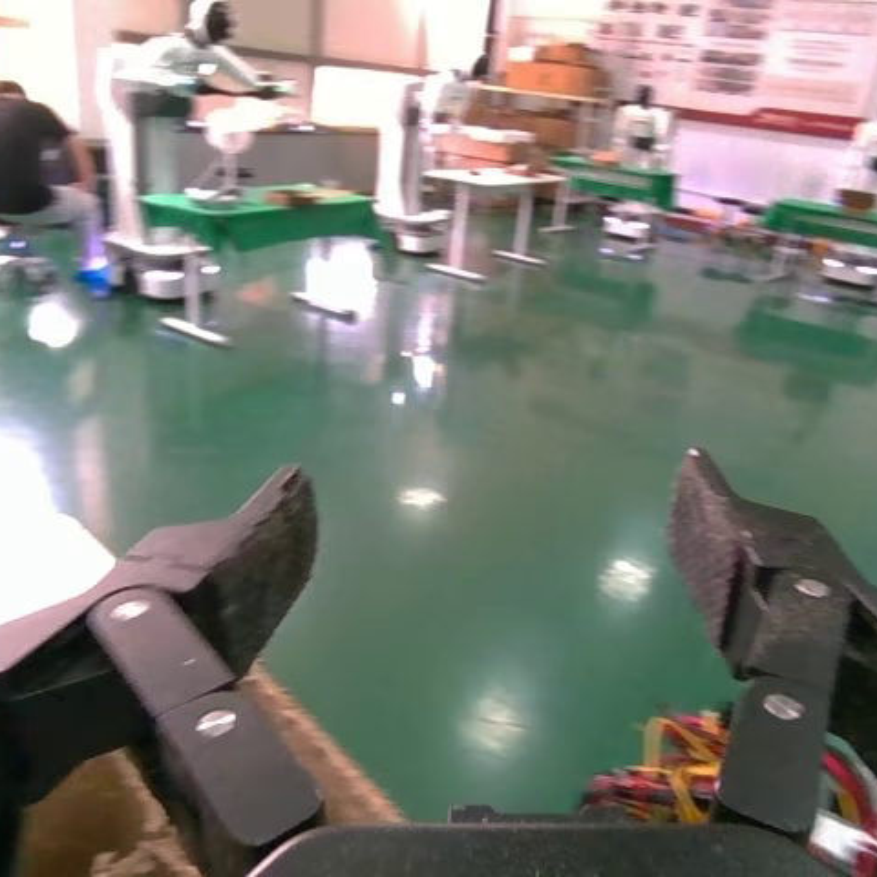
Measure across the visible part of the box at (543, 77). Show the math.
Actual span ≈ 103.9 cm
Opposite edges: (506, 73), (602, 84)
Apparent span = √((602 - 506)² + (84 - 73)²) = 97 px
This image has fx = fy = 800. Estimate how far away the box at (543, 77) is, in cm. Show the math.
Depth = focal length × actual span / apparent span = 800 × 103.9 / 97 = 856.9 cm
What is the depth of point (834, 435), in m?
3.804
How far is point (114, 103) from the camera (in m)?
4.265
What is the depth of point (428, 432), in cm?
336.3
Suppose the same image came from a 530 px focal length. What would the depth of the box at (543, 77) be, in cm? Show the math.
Depth = focal length × actual span / apparent span = 530 × 103.9 / 97 = 567.7 cm
